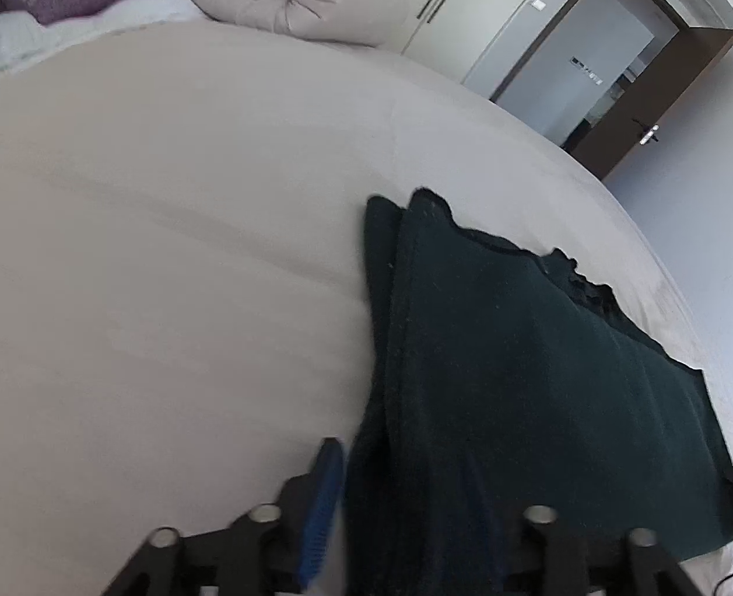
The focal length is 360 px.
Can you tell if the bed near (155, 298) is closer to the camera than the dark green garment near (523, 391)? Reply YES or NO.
YES
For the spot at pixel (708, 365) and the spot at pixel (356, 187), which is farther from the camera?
The spot at pixel (708, 365)
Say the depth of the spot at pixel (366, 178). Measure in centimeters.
Roughly 28.2 cm
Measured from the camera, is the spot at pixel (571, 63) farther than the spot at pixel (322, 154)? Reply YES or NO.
YES
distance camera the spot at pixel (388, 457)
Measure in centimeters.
Roughly 12.4 cm
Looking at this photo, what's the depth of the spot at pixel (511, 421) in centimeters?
Roughly 15.2 cm
